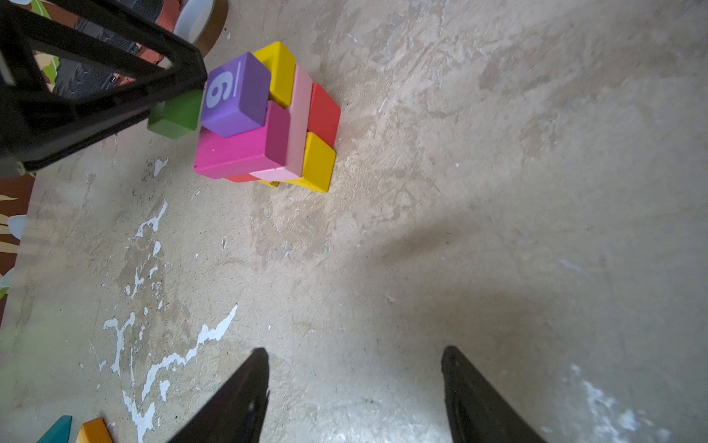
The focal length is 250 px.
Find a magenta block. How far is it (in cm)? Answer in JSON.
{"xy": [247, 153], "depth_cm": 12.6}
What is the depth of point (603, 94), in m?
0.111
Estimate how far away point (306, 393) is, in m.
0.151
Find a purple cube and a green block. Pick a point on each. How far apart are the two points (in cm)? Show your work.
Purple cube: pixel (239, 82), depth ~ 11.3 cm
Green block: pixel (173, 120), depth ~ 12.8 cm
Offset across the image ~ 4.3 cm
Depth offset = 12.8 - 11.3 = 1.5 cm
Total distance = sqrt(offset across the image**2 + depth offset**2) = sqrt(4.3**2 + 1.5**2) = 4.6 cm
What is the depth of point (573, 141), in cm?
11.3
